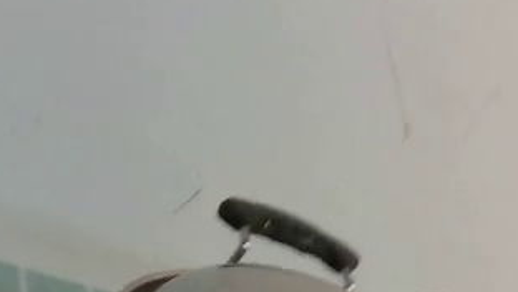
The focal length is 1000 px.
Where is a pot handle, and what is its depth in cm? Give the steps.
Location: (251, 218)
Endpoints: (222, 202), (353, 267)
Span in pixels = √((353 - 222)² + (267 - 202)²) = 146 px
Physical span ≈ 7.9 cm
Distance = focal length · physical span / span in pixels = 1000 · 7.9 / 146 = 54.1 cm
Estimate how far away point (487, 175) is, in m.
0.673
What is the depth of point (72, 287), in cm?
67.0
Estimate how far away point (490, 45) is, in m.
0.620
